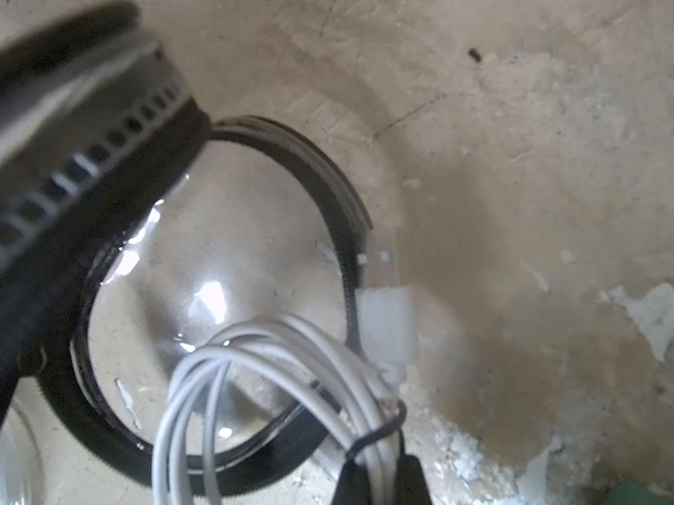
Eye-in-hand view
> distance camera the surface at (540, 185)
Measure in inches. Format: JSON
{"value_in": 4.4}
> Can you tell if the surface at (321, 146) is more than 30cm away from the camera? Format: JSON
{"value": false}
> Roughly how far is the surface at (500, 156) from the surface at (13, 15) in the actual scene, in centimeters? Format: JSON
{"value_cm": 18.3}
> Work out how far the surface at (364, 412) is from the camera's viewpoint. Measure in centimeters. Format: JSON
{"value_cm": 8.9}
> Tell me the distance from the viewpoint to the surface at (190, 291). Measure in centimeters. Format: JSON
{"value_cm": 14.8}
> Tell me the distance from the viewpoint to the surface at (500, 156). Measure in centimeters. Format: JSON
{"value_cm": 11.4}
